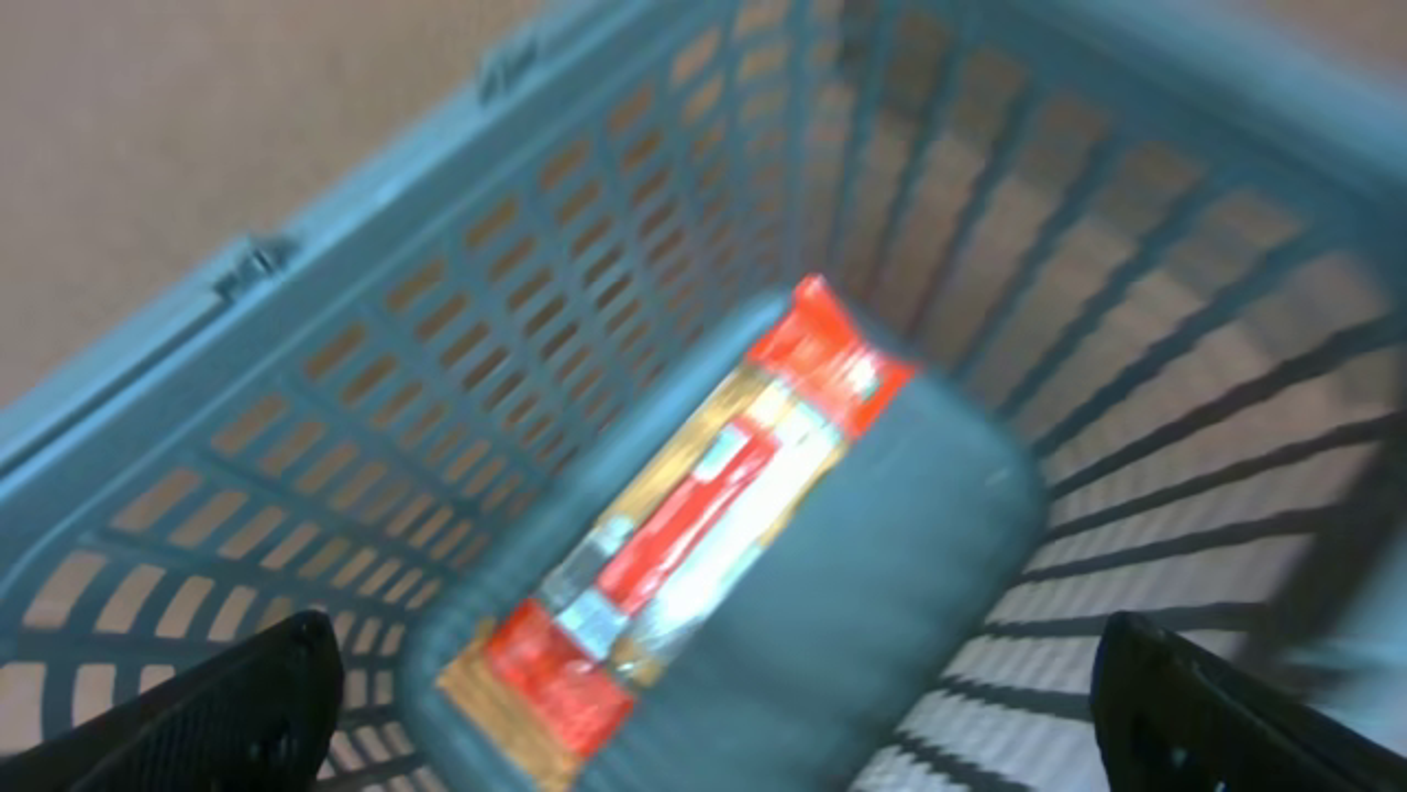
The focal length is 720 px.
Q1. Looking at this photo directly, which side of the picture is the grey basket seen at (1078, 179) on, left or right?
A) right
B) left
A1. A

Q2. With sorted(objs, key=lambda o: -o.x), would the grey basket seen at (1078, 179) appear before or after a detection at the image's centre column?
A) after
B) before
A2. B

